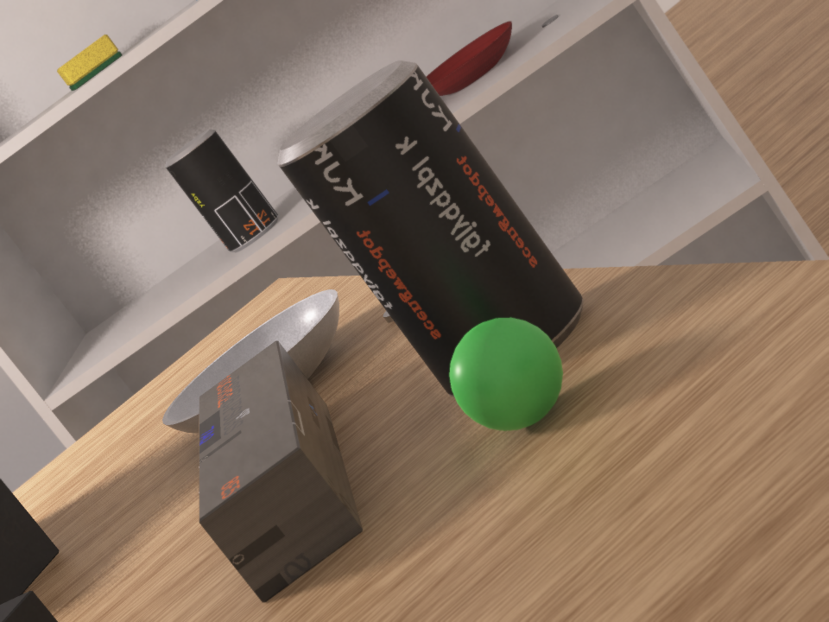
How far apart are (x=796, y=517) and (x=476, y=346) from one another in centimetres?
19.6

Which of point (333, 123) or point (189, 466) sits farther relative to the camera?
point (189, 466)

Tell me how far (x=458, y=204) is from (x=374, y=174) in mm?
34

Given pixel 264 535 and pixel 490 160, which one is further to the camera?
pixel 490 160

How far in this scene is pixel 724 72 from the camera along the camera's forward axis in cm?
479.4

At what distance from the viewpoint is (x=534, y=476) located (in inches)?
24.38

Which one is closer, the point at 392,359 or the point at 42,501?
the point at 392,359

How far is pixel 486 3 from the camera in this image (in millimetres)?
2128

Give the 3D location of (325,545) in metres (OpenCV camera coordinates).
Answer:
(-0.032, 0.085, 0.682)

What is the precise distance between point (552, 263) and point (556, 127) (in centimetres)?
145.0

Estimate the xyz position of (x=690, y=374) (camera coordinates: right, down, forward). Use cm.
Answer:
(8.9, 2.1, 60.9)

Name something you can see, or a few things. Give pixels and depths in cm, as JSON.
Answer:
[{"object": "can", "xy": [425, 217], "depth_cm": 70.4}, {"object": "ball", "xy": [506, 374], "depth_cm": 64.4}]

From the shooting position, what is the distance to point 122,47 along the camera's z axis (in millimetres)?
2143

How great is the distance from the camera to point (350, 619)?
0.613m

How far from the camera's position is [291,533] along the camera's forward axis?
0.680m

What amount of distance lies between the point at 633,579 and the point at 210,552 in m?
0.321

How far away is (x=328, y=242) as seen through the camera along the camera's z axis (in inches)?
86.68

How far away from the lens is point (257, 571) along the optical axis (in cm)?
68.1
